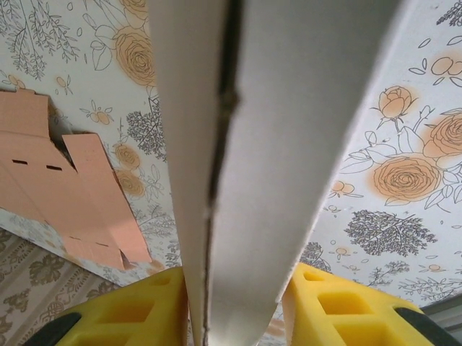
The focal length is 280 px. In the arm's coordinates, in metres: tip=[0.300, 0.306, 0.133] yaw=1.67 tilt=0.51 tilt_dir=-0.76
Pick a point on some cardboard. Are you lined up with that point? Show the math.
Cardboard: pixel (82, 202)
Where the gripper would land: (236, 280)
Error right in the picture ≈ -0.232 m
Error up in the picture ≈ -0.161 m (measured in the arm's xy plane; from this camera angle, the point appears above the landing spot)
Picture right, in the arm's axes = (cos(yaw), sin(yaw)) = (cos(1.67), sin(1.67)) = (-0.099, 0.995)
Picture up, in the arm's axes = (-sin(yaw), cos(yaw)) = (-0.995, -0.099)
Move = error right * picture right + error up * picture up = -0.232 * (-0.099, 0.995) + (-0.161) * (-0.995, -0.099) = (0.183, -0.215) m
Goal = tip + move = (0.300, 0.306) + (0.183, -0.215) = (0.483, 0.091) m
Length of the move = sqrt(0.183^2 + (-0.215)^2) = 0.282 m
Lined up (within 0.02 m)? 0.282 >= 0.02, so no
